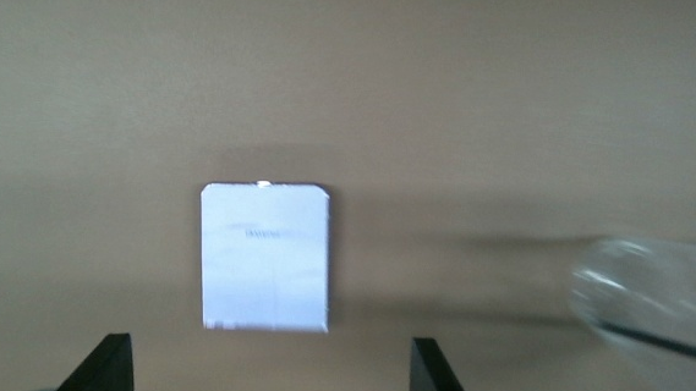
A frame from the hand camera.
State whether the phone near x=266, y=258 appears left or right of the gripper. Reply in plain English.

Measured against the claw, the phone near x=266, y=258 lies left.

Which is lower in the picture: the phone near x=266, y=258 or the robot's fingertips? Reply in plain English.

The robot's fingertips are lower in the picture.

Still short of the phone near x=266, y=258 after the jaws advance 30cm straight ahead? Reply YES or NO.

NO

